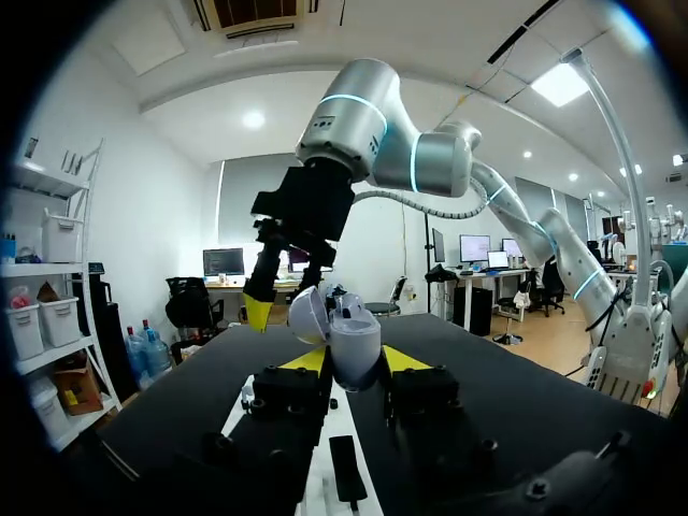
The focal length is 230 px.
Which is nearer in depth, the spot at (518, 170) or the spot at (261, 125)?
the spot at (261, 125)
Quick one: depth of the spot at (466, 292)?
2.26 metres
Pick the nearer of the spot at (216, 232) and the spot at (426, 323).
the spot at (426, 323)
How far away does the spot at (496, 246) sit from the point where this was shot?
3.14 metres
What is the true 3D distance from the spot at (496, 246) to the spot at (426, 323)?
3.27 metres
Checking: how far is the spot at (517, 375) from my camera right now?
0.26 metres
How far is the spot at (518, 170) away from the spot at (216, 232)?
4.90 metres
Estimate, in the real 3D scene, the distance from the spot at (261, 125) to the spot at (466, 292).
2.92 metres
